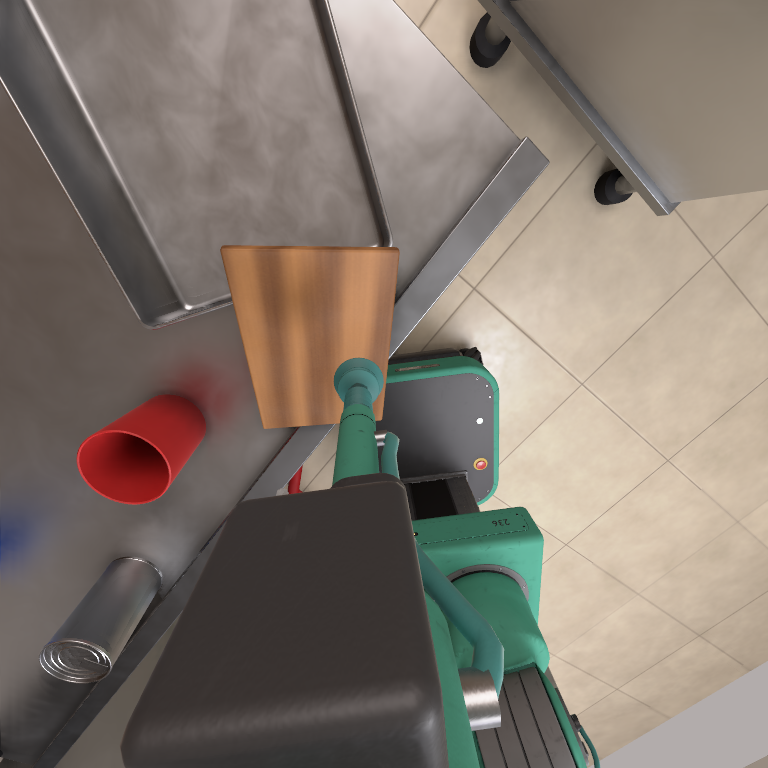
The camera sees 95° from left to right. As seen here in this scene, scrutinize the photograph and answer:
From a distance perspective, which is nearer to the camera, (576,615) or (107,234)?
(107,234)

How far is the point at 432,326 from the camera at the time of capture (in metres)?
1.264

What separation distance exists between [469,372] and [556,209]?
0.623 meters

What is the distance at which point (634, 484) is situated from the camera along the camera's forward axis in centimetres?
158.5

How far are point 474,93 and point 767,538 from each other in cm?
258.1

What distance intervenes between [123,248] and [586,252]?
1336mm

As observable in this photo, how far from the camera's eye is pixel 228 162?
283mm

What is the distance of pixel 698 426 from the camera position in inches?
58.55

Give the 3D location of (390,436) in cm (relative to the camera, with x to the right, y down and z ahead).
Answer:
(0.3, 2.3, 15.5)

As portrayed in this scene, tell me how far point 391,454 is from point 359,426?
0.021 metres

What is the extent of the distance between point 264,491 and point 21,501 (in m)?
0.276

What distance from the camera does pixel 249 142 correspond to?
0.278 metres

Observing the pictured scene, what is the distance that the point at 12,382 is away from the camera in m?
0.345

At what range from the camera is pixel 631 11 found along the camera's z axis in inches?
23.43

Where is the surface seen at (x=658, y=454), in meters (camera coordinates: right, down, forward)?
(1.202, 0.309, 1.530)

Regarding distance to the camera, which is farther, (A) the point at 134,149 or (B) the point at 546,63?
(B) the point at 546,63

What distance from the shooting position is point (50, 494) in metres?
0.394

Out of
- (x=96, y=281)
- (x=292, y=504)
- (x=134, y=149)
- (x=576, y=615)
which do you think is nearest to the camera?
(x=292, y=504)

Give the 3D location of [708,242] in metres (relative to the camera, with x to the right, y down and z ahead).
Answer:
(1.122, -0.489, 1.208)

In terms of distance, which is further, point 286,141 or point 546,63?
point 546,63

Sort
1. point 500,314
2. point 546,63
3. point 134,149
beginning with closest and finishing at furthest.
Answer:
point 134,149
point 546,63
point 500,314

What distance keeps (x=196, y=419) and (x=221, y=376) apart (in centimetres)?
5.0

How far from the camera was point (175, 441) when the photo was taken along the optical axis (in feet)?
1.015
